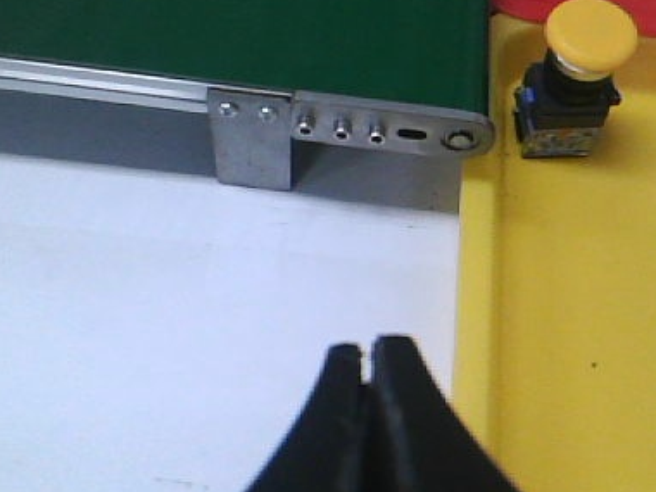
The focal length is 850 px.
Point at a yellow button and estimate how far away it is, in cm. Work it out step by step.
Position in the image: (591, 35)
Edge pixels: (561, 3), (620, 63)
Apparent size = sqrt((620 - 561)^2 + (63 - 3)^2) = 84 px
Real size: about 3.6 cm
Distance from the camera = focal length * real size / apparent size = 850 * 3.6 / 84 = 36.4 cm
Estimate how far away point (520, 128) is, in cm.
39.8
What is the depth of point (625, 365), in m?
0.349
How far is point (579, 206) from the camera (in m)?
0.389
